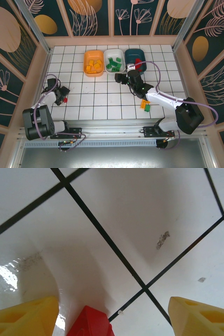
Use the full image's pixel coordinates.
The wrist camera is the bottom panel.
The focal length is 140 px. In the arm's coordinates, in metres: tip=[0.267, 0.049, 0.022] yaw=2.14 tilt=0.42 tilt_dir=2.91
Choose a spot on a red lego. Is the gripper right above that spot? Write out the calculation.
Red lego: at (89, 322)
Where the gripper would land: (106, 292)
Offset right in the picture ≈ -0.016 m
Offset up in the picture ≈ -0.011 m
Picture right, in the arm's axes = (cos(yaw), sin(yaw)) = (cos(2.14), sin(2.14)) = (-0.539, 0.842)
Picture up, in the arm's axes = (-sin(yaw), cos(yaw)) = (-0.842, -0.539)
Move = offset right * picture right + offset up * picture up = -0.016 * (-0.539, 0.842) + (-0.011) * (-0.842, -0.539) = (0.018, -0.008) m
Target = tip + move = (0.267, 0.049) + (0.018, -0.008) = (0.285, 0.041) m
Distance to move = sqrt(0.018^2 + (-0.008)^2) = 0.01970 m
Lined up (within 0.02 m)? 0.01970 < 0.02, so yes
